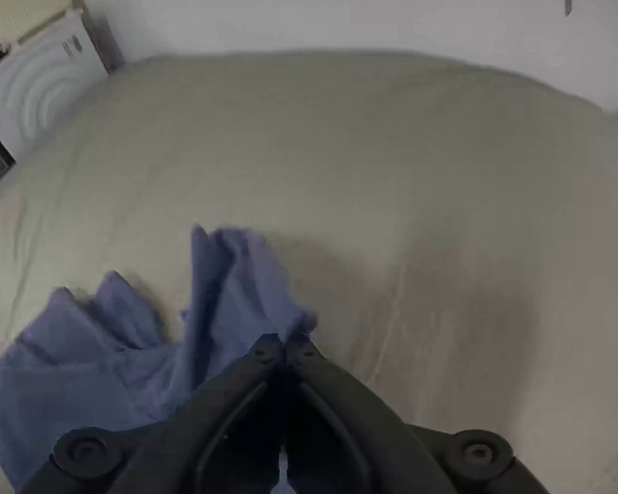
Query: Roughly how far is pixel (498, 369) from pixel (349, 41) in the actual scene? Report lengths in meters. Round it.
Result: About 0.71 m apart.
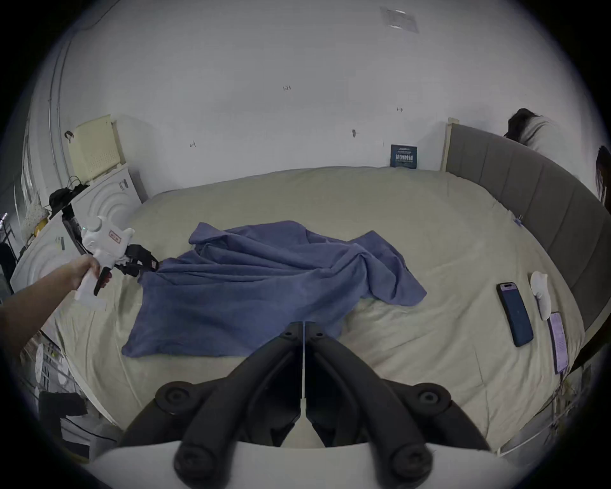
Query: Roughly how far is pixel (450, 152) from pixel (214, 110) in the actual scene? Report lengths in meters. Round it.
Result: About 1.38 m apart.
